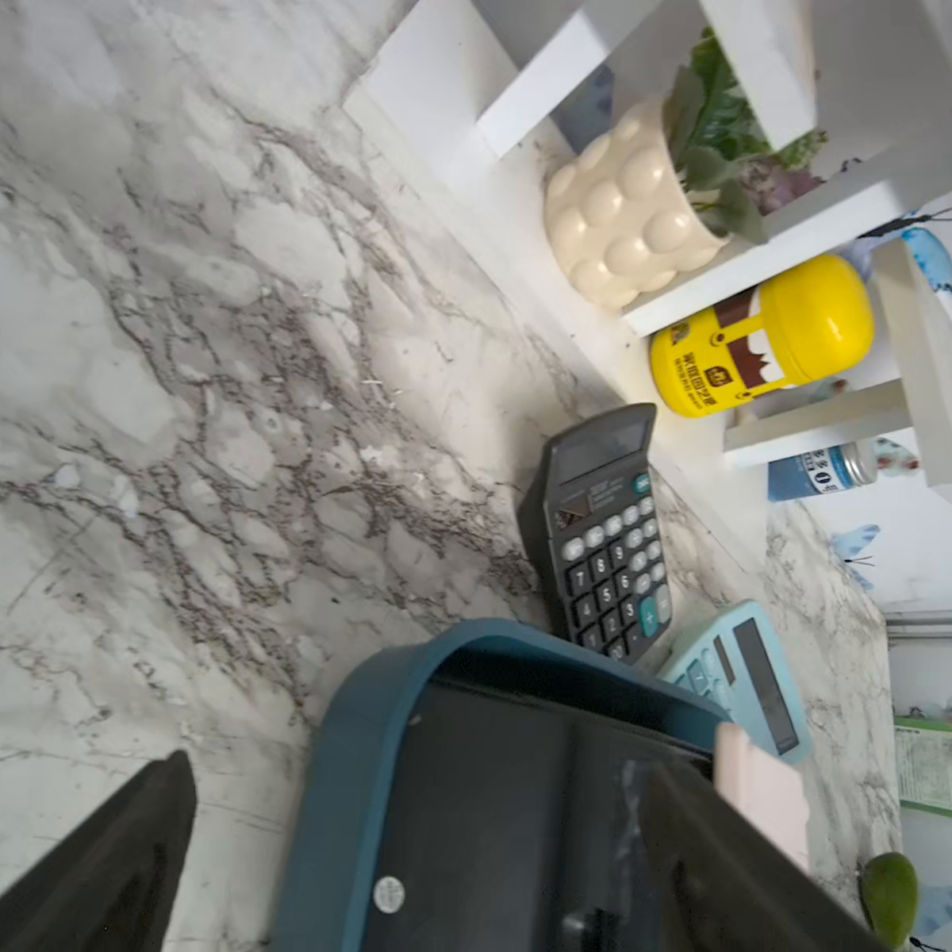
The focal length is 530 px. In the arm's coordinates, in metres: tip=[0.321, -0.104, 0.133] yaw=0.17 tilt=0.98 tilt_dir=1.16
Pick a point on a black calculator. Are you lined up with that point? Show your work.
Black calculator: at (590, 533)
Going straight down, the gripper lands at: (195, 727)
Gap right in the image ~ 0.198 m
Gap up in the image ~ 0.085 m
Image right, in the arm's axes = (cos(yaw), sin(yaw)) = (cos(0.17), sin(0.17)) = (0.986, 0.169)
Image up, in the arm's axes = (-sin(yaw), cos(yaw)) = (-0.169, 0.986)
Move = gap right * image right + gap up * image up = 0.198 * (0.986, 0.169) + 0.085 * (-0.169, 0.986) = (0.181, 0.117) m
New position = tip + move = (0.321, -0.104) + (0.181, 0.117) = (0.502, 0.013) m
Length of the move = sqrt(0.181**2 + 0.117**2) = 0.216 m
Lined up (within 0.02 m)? 0.216 >= 0.02, so no
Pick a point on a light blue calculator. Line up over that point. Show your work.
Light blue calculator: at (727, 662)
Going straight down, the gripper lands at: (195, 727)
Gap right in the image ~ 0.338 m
Gap up in the image ~ 0.019 m
Image right, in the arm's axes = (cos(yaw), sin(yaw)) = (cos(0.17), sin(0.17)) = (0.986, 0.169)
Image up, in the arm's axes = (-sin(yaw), cos(yaw)) = (-0.169, 0.986)
Move = gap right * image right + gap up * image up = 0.338 * (0.986, 0.169) + 0.019 * (-0.169, 0.986) = (0.330, 0.076) m
New position = tip + move = (0.321, -0.104) + (0.330, 0.076) = (0.651, -0.028) m
Length of the move = sqrt(0.330**2 + 0.076**2) = 0.339 m
Already lined up (within 0.02 m)? 0.339 >= 0.02, so no
